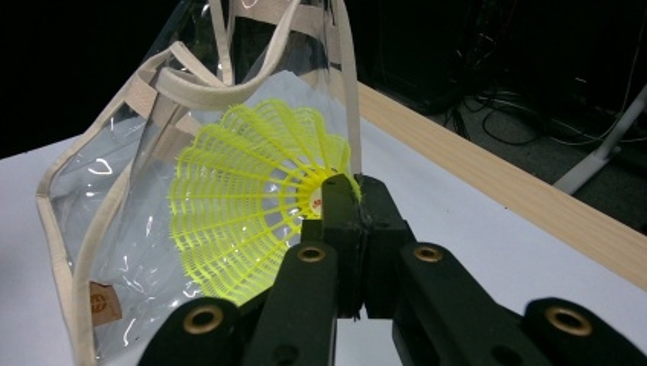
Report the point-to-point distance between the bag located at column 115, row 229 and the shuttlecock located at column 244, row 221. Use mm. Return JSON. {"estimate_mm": 114}
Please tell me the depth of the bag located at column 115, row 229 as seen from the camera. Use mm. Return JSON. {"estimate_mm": 220}
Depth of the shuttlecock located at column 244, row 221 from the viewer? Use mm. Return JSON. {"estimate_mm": 166}
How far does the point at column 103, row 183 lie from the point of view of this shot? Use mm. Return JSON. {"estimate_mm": 351}
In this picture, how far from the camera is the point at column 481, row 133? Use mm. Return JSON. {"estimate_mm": 1518}
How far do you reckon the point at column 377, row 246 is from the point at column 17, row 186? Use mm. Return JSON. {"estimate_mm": 437}
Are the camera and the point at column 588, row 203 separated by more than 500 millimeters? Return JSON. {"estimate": true}
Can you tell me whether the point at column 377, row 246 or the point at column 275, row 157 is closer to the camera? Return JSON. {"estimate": "point at column 377, row 246"}
